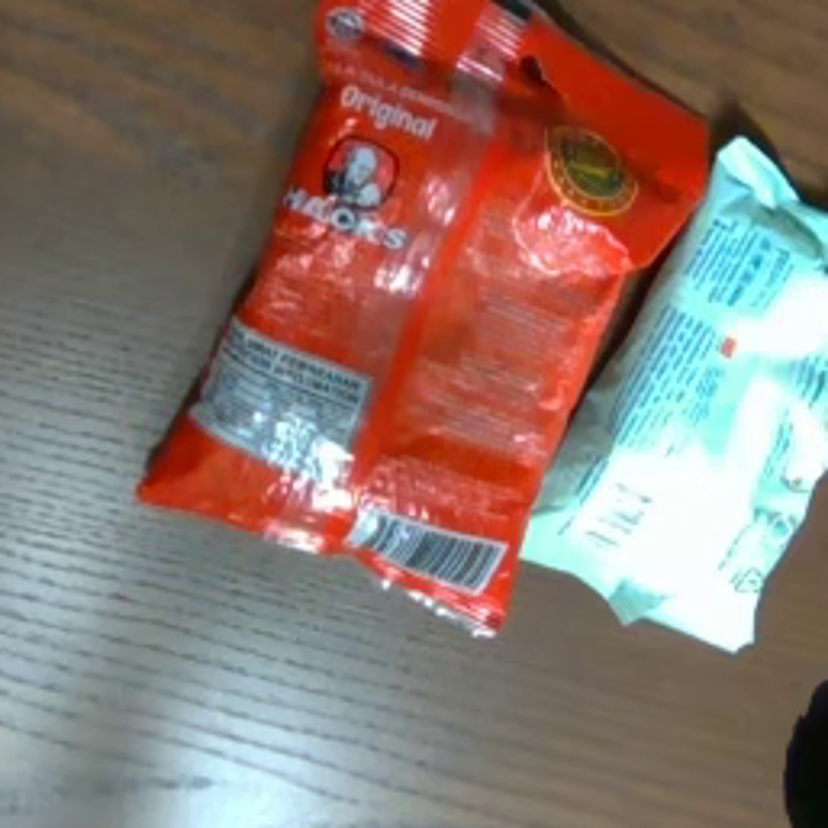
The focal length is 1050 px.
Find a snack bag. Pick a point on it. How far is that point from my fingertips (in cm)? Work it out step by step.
Where the fingertips would meet: pixel (320, 736), depth ≈ 9.5 cm
Snack bag: pixel (500, 169), depth ≈ 25.8 cm
Ahead = object depth − fingertip depth = 25.8 − 9.5 = 16.3 cm
Right of the fingertips ≈ 4.3 cm
Down from the fingertips ≈ -8.2 cm
Total distance = √(ahead² + right² + down²) = √(16.3² + 4.3² + (-8.2)²) = 18.7 cm
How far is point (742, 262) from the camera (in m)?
0.280
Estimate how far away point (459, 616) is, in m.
0.300
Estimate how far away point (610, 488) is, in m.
0.290
